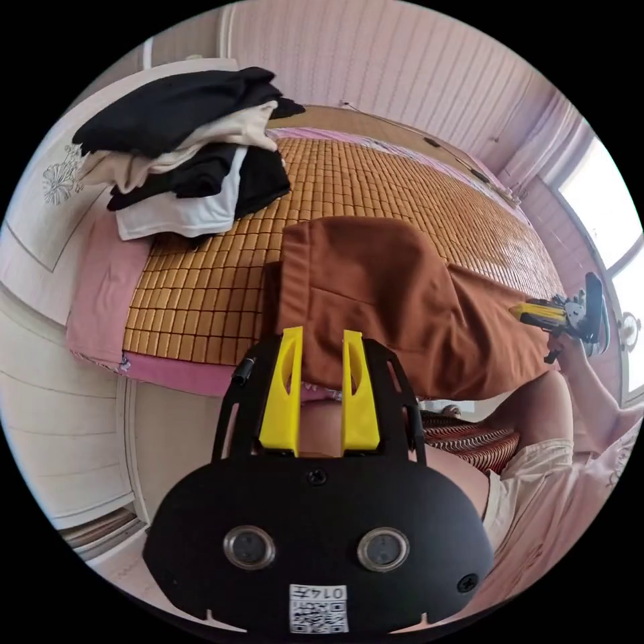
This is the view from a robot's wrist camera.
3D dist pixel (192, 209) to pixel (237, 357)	11.3 in
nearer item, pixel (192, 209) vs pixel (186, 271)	pixel (192, 209)
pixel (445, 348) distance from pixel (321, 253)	10.7 in
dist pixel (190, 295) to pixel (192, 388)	7.1 in
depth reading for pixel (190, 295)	12.7 in
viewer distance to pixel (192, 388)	11.3 in
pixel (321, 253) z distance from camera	11.5 in
